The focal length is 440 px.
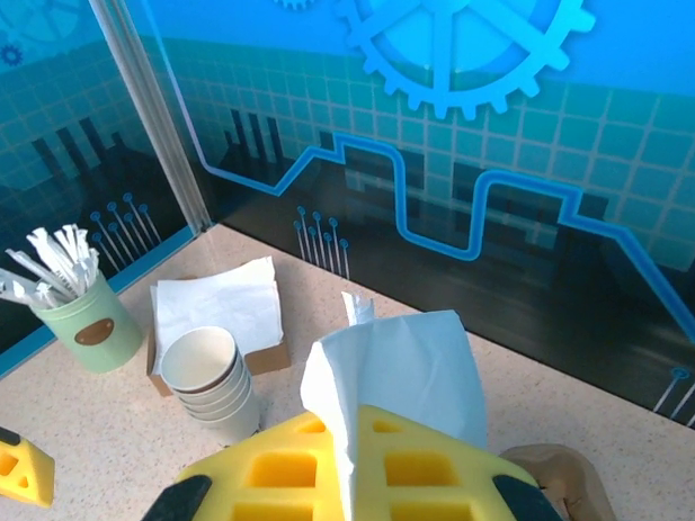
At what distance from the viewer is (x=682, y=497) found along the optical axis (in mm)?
498

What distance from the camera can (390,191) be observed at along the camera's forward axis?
63.5cm

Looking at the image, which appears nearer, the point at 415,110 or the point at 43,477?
the point at 43,477

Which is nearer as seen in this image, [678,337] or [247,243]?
[678,337]

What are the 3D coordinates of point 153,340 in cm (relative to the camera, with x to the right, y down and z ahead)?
(-31.2, 12.9, 70.3)

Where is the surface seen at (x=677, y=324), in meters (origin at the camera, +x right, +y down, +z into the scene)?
(0.365, 0.071, 0.485)

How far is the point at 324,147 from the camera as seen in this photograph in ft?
2.18

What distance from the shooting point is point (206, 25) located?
2.173ft

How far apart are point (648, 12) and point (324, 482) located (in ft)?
1.44

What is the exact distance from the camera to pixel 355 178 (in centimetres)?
66.1

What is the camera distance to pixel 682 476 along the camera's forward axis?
0.51 m

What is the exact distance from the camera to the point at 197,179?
3.162 feet

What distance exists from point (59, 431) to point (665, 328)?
0.83m

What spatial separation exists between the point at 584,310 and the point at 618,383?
0.12 m

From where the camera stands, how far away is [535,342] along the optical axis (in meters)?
0.63

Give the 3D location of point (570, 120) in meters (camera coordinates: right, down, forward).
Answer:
(0.219, -0.137, 0.432)

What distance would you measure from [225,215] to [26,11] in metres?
0.47

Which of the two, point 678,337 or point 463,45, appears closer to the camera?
point 463,45

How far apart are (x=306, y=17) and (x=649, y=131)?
15.84 inches

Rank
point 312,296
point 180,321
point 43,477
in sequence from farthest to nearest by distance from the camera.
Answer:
point 312,296 → point 180,321 → point 43,477

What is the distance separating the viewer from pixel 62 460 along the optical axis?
0.61 m

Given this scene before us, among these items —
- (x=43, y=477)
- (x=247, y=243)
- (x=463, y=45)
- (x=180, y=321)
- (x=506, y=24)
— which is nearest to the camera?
(x=43, y=477)

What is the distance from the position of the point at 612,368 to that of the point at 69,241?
31.51 inches
